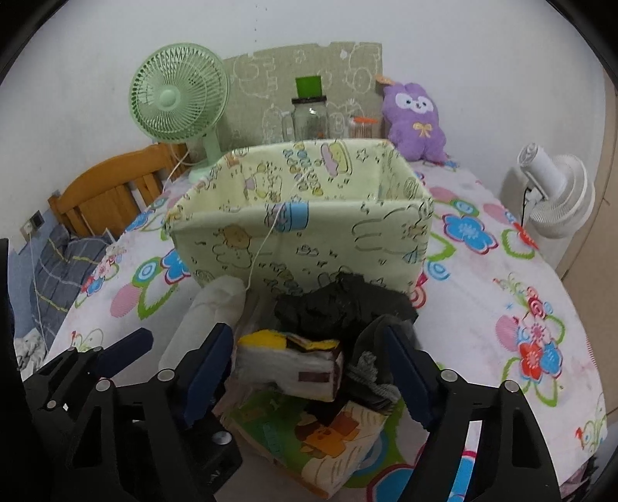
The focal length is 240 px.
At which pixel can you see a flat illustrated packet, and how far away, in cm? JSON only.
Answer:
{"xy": [309, 440], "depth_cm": 9.2}

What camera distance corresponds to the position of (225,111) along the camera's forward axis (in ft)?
1.68

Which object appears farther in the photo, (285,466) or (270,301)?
(270,301)

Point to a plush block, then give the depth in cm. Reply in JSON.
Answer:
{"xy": [290, 367], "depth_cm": 9.8}

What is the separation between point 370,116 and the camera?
19.95 inches

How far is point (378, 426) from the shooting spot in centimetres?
9.7

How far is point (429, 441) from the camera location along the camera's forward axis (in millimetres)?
46

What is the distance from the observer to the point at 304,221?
145mm

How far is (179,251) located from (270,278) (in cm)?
7.9

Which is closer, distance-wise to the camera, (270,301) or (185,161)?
(270,301)

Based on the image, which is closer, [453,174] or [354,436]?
[354,436]

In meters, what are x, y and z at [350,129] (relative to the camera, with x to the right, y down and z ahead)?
(0.099, -0.307, 0.473)

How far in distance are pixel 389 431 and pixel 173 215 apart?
21.6cm

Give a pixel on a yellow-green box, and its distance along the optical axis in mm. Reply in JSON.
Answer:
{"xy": [305, 239], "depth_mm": 158}

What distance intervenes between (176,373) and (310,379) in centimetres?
5.6

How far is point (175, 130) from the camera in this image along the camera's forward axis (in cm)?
35.2

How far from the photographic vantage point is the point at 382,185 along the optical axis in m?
0.25

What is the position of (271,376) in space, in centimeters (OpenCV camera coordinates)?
(-1.6, 5.1, 10.0)

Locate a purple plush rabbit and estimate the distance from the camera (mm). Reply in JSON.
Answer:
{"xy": [415, 116], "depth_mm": 392}

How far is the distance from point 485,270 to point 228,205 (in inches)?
11.53

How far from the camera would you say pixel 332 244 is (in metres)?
0.16
